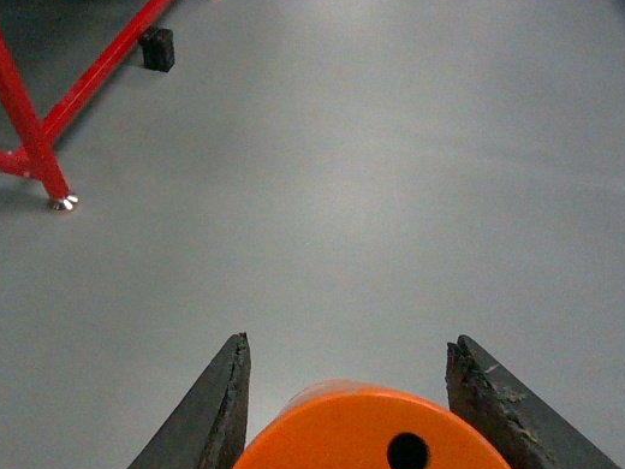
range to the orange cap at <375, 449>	66 millimetres
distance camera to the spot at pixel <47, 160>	1170 millimetres
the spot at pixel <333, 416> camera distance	66 millimetres
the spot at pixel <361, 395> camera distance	67 millimetres
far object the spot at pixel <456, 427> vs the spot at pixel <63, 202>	the spot at pixel <63, 202>
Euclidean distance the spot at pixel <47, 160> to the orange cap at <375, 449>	1310 millimetres
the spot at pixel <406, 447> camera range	67 millimetres
